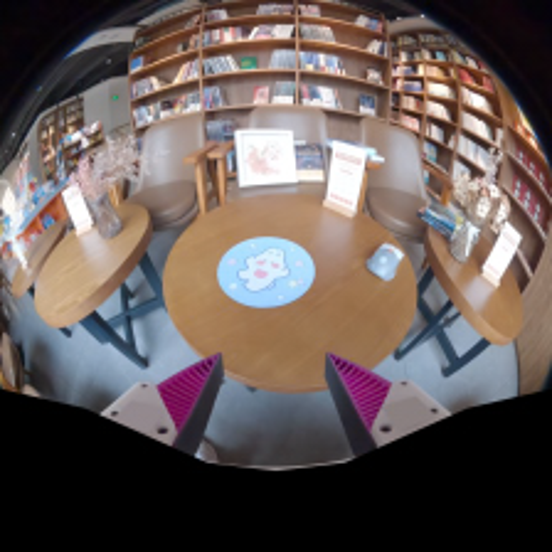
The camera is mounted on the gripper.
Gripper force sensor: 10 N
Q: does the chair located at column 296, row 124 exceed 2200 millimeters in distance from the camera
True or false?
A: false
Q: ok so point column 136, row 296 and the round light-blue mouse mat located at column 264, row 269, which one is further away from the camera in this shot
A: I think point column 136, row 296.
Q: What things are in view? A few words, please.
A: Tables, chairs, bookshelves, signs, dried flowers, a round mat
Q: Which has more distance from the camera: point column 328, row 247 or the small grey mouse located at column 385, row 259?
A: The farther one is point column 328, row 247.
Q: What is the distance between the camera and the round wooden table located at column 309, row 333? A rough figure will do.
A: The camera is 349 millimeters from the round wooden table located at column 309, row 333.
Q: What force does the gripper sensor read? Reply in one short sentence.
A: The gripper force sensor reads 10 N.
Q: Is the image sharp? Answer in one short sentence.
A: No, it looks rather soft and low in resolution.
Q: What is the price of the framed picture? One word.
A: Unknown
